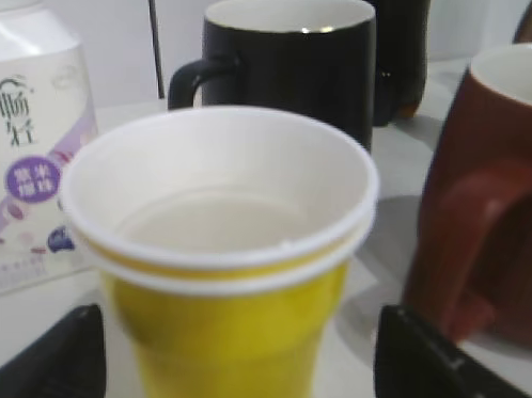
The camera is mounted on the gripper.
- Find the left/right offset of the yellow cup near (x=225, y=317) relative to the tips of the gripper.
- left: 2 millimeters
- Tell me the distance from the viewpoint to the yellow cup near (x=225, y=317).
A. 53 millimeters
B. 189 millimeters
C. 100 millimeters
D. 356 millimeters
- C.
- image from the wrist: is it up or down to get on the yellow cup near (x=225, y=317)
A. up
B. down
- A.
